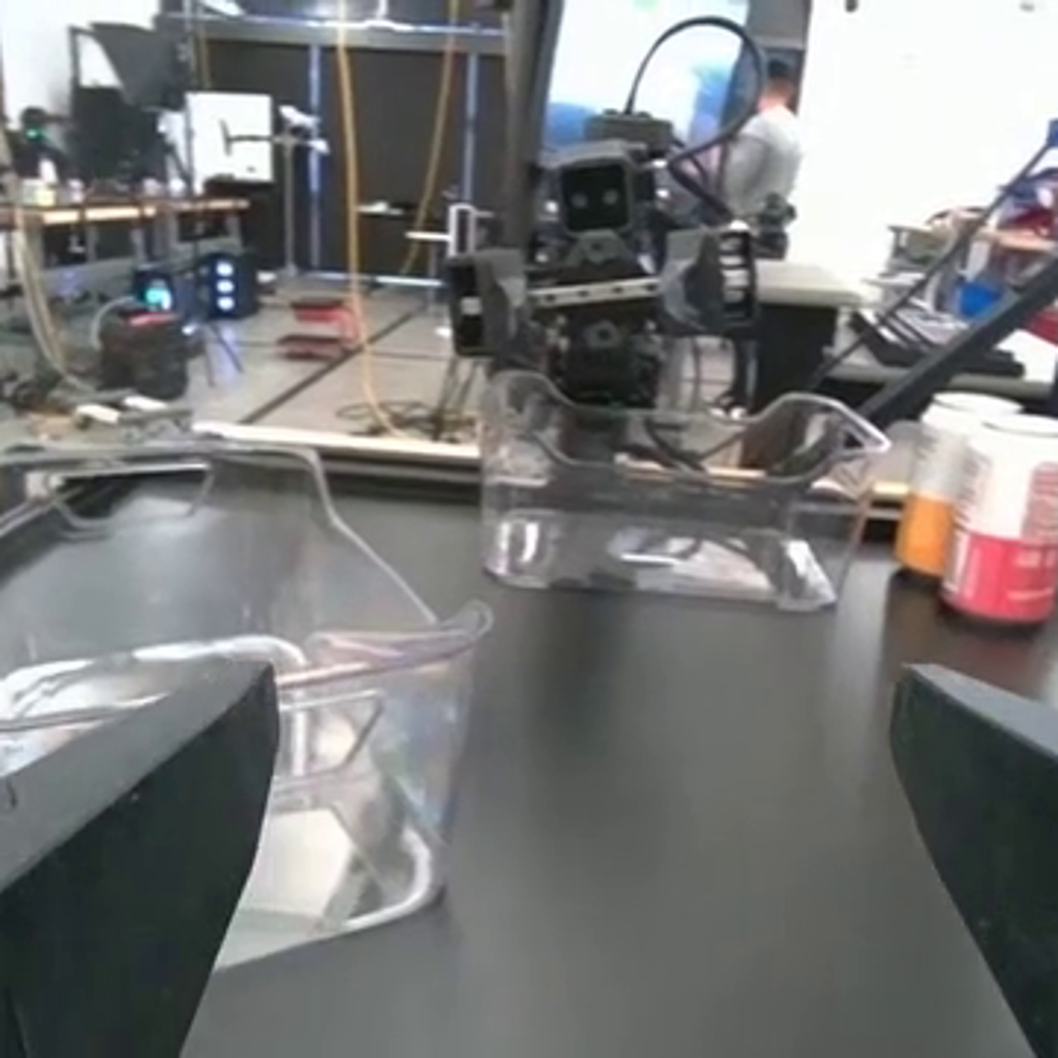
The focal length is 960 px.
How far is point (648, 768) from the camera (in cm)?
43.6
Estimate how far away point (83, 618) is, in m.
0.527
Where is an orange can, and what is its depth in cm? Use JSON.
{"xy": [962, 412], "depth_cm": 64.2}
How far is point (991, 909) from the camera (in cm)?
8.9
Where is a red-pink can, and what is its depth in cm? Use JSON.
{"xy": [1000, 586], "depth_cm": 59.7}
